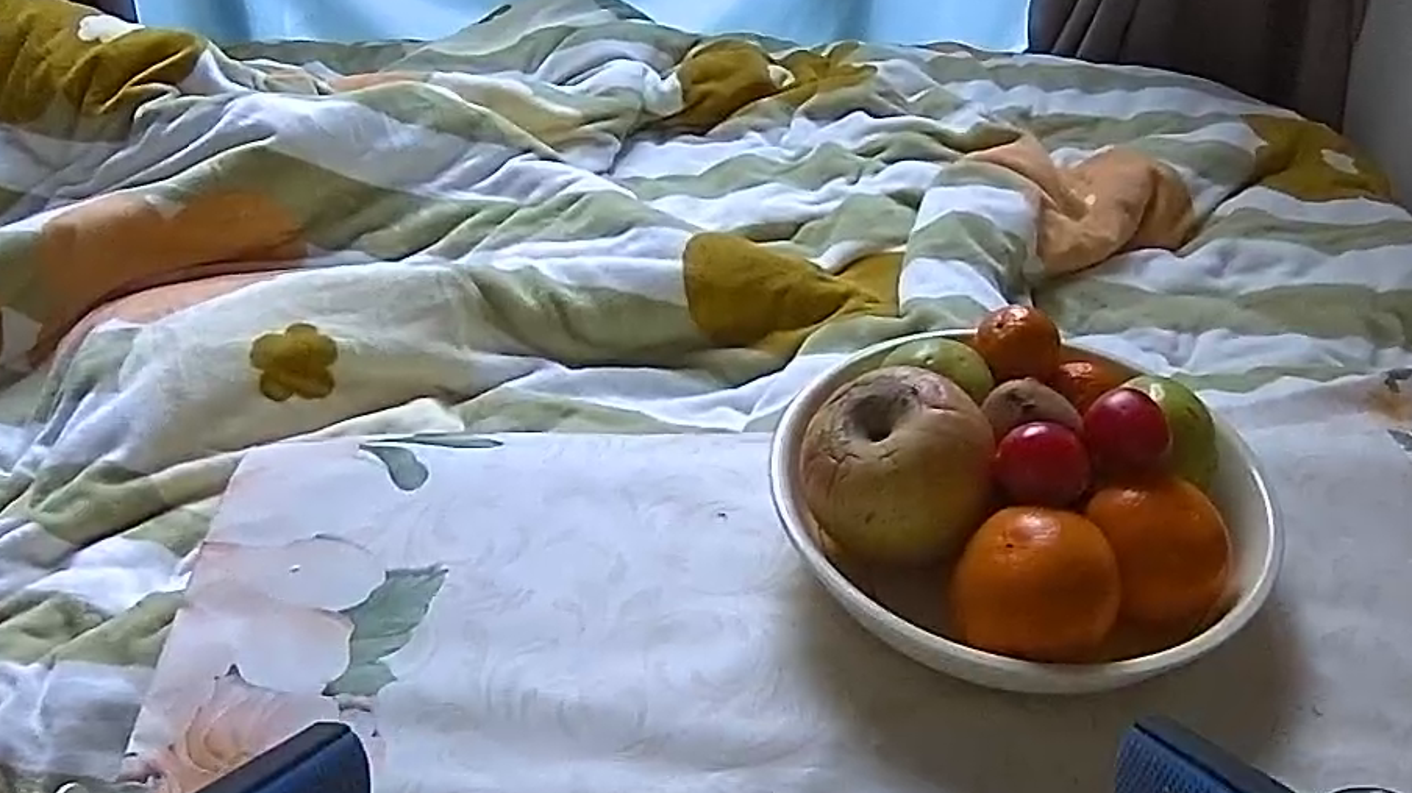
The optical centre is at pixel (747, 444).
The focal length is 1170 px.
(1) x, y, z in mm of the large brownish apple relative to the camera (x right, y down, z forward)?
Solution: (50, -2, 381)
